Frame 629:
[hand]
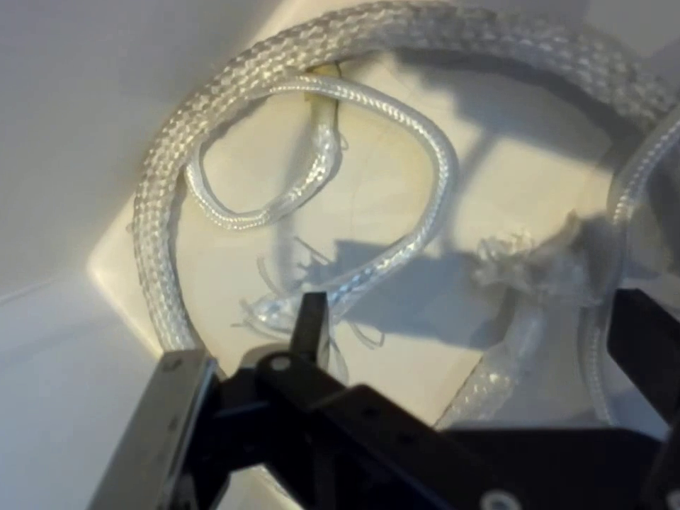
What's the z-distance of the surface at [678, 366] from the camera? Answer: 11.5 centimeters
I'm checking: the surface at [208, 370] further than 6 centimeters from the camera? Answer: yes
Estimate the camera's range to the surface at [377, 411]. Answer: 9.1 centimeters
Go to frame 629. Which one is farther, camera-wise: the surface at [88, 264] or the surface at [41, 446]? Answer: the surface at [88, 264]
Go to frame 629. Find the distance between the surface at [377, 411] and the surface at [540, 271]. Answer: 10.0 centimeters
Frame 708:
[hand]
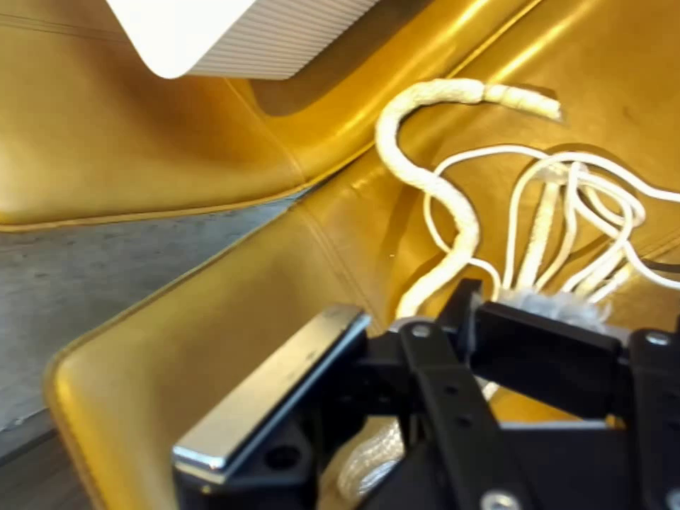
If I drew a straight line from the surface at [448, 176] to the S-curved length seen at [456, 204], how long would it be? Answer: 2.9 centimeters
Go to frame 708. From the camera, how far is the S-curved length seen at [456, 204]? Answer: 45.1 centimeters
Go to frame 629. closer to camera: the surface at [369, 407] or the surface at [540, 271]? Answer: the surface at [369, 407]
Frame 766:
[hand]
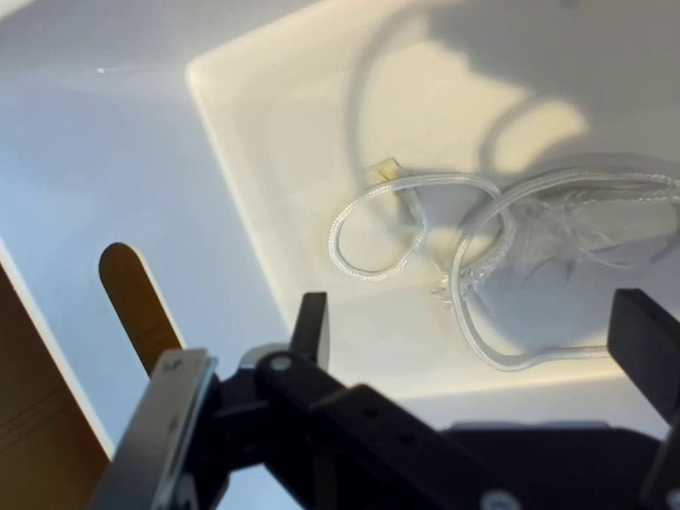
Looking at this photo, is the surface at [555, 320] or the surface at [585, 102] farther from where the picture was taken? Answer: the surface at [555, 320]
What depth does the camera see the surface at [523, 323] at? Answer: 31.5 centimeters
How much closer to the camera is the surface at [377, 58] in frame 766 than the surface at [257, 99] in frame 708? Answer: 21.4 centimeters
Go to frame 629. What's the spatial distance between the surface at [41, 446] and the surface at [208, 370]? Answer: 13.8 centimeters
